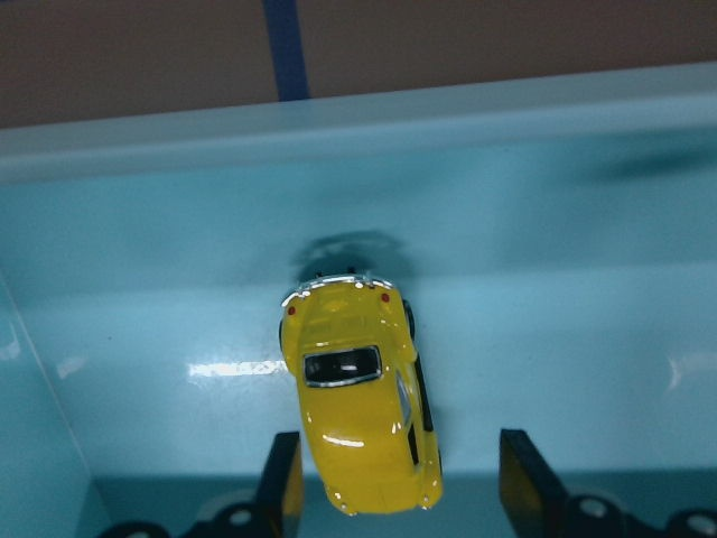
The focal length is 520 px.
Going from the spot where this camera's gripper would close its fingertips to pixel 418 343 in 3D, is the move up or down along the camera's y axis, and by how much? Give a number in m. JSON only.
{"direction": "up", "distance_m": 0.029}

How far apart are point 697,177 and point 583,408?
0.097m

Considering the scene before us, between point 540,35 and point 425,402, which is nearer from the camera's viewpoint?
point 540,35

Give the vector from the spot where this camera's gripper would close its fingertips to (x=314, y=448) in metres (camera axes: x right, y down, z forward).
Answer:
(-0.028, 0.004, 0.019)

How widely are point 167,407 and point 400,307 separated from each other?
0.119 m

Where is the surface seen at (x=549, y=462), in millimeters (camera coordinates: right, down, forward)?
(80, 82, 221)

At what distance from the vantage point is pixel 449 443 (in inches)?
8.73

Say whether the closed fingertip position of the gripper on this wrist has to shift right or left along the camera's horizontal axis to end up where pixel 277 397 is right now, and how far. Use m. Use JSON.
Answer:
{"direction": "left", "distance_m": 0.047}

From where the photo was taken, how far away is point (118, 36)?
0.164m

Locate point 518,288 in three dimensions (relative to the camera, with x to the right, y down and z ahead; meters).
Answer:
(0.057, 0.007, 0.188)

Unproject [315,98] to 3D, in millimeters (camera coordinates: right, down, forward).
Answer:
(-15, -55, 167)

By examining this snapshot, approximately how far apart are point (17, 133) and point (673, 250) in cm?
22.5

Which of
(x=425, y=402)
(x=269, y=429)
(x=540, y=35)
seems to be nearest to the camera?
(x=540, y=35)

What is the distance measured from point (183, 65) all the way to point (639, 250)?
0.163 m

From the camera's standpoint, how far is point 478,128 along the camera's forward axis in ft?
0.463

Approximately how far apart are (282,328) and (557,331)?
101 millimetres

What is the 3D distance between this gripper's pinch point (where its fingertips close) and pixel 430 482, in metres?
0.046

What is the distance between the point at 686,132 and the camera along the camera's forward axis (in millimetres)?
159

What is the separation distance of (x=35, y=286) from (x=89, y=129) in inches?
2.92

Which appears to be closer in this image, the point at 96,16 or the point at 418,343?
the point at 96,16

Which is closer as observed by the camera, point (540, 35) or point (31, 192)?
point (540, 35)

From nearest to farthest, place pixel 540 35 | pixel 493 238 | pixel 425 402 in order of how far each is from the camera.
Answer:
pixel 540 35 < pixel 493 238 < pixel 425 402

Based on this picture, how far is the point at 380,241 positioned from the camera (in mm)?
184

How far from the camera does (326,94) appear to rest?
0.546ft

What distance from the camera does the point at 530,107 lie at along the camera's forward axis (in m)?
0.139

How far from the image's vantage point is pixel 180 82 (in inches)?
6.64

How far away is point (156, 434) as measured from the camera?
9.18 inches
